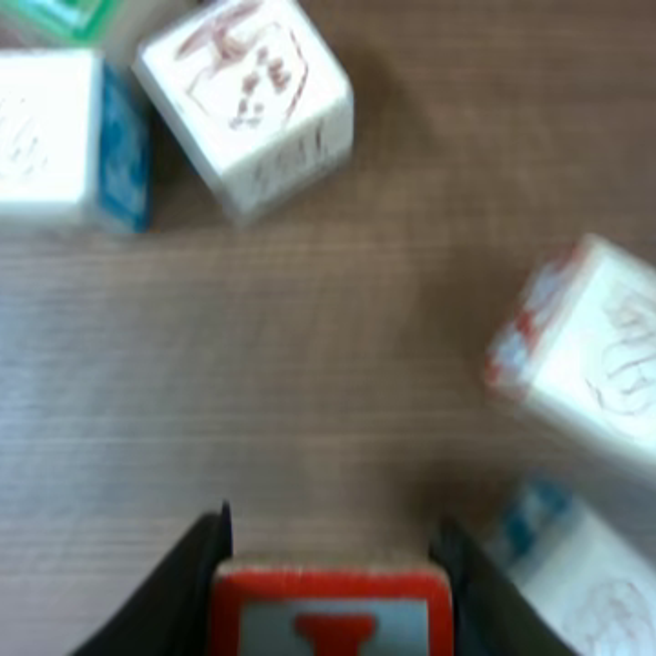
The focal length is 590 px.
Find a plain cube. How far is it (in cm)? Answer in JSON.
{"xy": [37, 121], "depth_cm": 11.2}
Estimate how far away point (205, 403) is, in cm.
13.7
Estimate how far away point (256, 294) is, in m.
0.139
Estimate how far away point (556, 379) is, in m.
0.107
